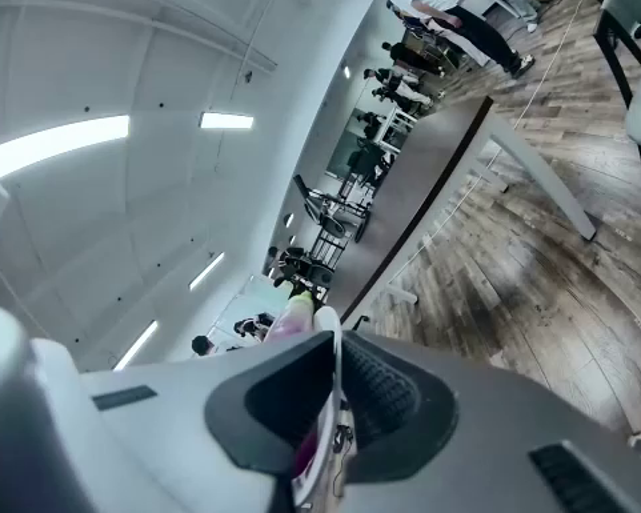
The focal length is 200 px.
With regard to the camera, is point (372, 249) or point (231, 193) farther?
point (231, 193)

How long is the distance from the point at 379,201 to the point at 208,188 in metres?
4.32

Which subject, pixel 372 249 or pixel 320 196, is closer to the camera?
pixel 372 249

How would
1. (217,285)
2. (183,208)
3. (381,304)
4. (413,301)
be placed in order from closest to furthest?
(413,301) < (381,304) < (183,208) < (217,285)

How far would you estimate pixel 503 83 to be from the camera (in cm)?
108.7

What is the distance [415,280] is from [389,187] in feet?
3.53

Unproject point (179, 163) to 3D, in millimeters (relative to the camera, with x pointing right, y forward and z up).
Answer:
(-2525, 2994, 1564)

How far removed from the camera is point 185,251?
173.96 inches

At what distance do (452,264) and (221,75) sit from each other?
13.821 ft

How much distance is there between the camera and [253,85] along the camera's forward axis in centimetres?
319.4

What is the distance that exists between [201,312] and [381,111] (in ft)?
22.07

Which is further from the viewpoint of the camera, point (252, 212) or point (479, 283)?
point (252, 212)

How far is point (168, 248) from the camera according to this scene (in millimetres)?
3822

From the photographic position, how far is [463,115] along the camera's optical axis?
0.41 metres

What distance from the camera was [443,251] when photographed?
1.46 m

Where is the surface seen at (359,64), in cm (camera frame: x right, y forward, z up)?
(87.5, 379.8, 490.2)

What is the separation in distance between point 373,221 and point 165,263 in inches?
183.70

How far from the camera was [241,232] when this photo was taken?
531.8 centimetres

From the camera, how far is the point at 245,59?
2.02 meters

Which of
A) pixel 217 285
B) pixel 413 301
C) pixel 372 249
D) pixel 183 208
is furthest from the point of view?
pixel 217 285

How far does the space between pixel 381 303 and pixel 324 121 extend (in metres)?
4.75

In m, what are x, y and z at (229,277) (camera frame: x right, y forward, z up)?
(-2.521, 5.478, -0.615)

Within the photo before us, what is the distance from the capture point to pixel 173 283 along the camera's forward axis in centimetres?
427.6
